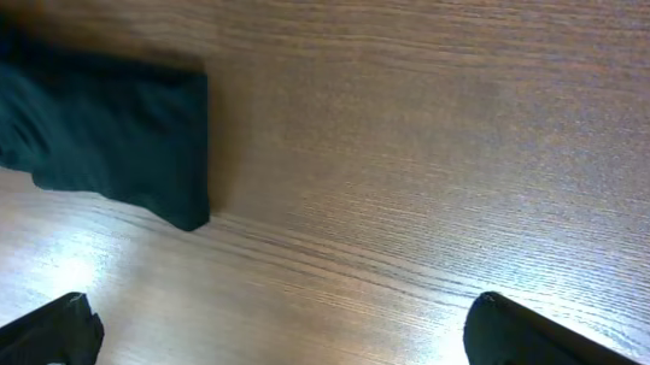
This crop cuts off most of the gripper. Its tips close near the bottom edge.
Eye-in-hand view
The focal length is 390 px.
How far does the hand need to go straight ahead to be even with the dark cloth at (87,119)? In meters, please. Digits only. 0.233
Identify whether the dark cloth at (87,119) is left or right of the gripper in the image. left
